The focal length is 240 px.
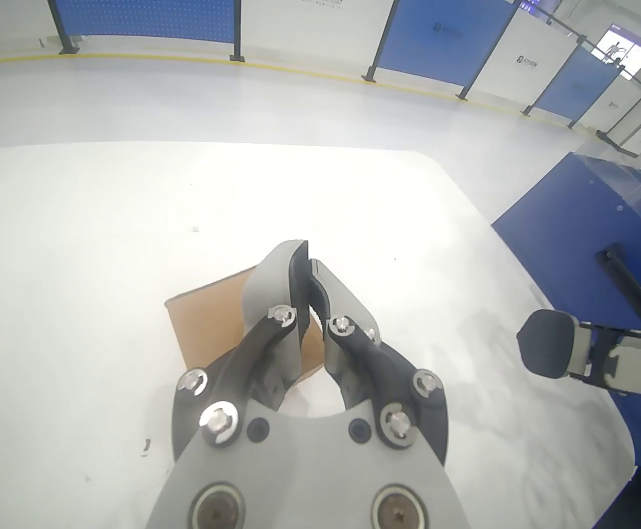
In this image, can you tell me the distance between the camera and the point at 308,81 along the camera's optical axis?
7.877 feet

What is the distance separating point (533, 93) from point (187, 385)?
16.331 feet

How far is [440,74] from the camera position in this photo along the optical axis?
2.743 m

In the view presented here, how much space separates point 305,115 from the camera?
2006mm

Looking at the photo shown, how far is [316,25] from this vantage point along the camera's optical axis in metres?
2.219

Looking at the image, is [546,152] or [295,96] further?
[546,152]

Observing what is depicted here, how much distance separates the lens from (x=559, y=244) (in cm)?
32.5

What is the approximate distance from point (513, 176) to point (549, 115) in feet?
8.795

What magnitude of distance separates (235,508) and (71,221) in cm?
34.5

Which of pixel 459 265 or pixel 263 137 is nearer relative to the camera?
pixel 459 265

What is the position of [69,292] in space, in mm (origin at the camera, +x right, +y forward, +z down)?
(-232, 216, 27)

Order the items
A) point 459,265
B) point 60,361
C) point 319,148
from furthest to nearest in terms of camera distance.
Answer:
point 319,148 → point 459,265 → point 60,361

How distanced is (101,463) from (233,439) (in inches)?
7.72

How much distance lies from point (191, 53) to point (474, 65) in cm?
319.6

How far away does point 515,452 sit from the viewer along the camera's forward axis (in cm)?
21.5

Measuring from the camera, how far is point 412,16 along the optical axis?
2.244 metres

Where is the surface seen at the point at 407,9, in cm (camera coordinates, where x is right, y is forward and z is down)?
(96.3, 219.2, -255.2)

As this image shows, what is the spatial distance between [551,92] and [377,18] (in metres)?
2.863

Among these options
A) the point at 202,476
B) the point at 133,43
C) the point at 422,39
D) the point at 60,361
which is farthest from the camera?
the point at 422,39

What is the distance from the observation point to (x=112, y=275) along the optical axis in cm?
23.4

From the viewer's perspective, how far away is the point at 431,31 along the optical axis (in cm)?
236.0

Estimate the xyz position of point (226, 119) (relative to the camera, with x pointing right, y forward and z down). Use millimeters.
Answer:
(-627, 1733, -1070)

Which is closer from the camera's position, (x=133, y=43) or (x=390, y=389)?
(x=390, y=389)
